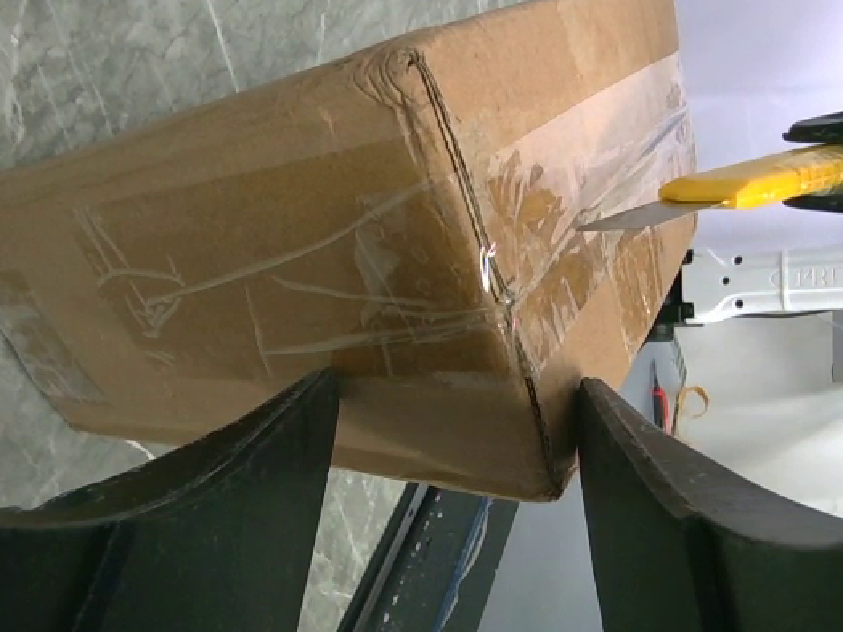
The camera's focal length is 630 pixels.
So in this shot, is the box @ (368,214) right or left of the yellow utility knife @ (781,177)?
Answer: left
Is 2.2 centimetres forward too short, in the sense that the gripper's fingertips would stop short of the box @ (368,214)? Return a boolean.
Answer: False
